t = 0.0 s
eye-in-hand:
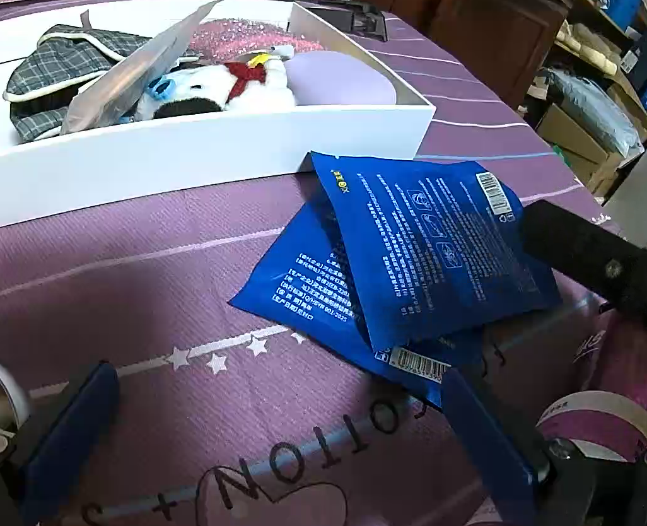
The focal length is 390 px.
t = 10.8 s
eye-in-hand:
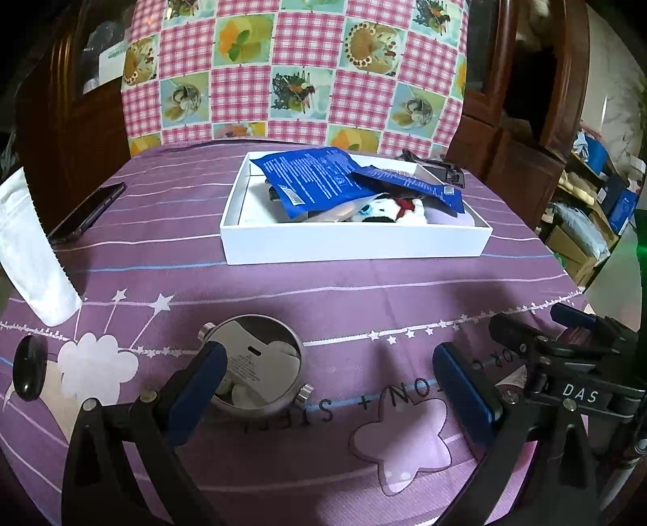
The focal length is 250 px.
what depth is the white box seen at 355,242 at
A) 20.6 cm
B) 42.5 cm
A) 20.6 cm

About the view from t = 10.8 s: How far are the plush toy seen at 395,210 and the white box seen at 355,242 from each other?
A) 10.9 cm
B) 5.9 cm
B) 5.9 cm

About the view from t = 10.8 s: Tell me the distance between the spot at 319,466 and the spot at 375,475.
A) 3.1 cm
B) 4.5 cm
A) 3.1 cm

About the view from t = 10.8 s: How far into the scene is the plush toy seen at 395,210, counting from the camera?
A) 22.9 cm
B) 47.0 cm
A) 22.9 cm

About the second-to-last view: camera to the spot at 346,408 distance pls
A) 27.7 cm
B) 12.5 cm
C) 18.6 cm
B) 12.5 cm

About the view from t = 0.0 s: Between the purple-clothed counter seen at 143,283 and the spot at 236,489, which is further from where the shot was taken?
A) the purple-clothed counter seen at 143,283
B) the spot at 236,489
A) the purple-clothed counter seen at 143,283

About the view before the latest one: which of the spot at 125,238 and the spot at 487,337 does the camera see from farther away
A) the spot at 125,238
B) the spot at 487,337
B) the spot at 487,337

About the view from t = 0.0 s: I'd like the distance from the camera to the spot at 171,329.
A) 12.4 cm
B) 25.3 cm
A) 12.4 cm

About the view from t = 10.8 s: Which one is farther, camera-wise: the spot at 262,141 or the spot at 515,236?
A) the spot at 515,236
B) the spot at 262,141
B) the spot at 262,141

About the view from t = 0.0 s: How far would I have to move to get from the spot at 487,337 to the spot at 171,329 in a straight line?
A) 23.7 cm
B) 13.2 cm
B) 13.2 cm

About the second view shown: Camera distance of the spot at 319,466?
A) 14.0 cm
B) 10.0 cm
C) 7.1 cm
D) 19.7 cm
B) 10.0 cm

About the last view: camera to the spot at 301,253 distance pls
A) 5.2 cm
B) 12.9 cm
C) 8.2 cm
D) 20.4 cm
D) 20.4 cm

